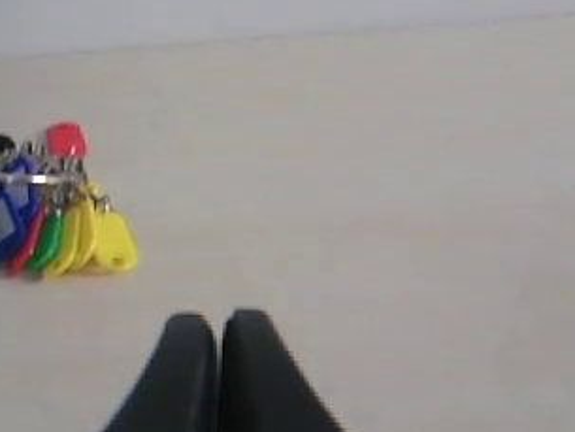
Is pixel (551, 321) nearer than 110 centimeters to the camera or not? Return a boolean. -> True
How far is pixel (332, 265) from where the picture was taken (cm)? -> Approximately 46.3 centimeters.
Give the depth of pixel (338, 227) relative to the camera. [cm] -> Approximately 48.9 centimeters.
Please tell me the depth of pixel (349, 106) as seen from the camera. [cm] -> About 59.8 centimeters from the camera.
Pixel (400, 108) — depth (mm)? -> Roughly 593 millimeters from the viewpoint.
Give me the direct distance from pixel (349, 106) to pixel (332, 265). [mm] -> I'd say 166 millimeters.
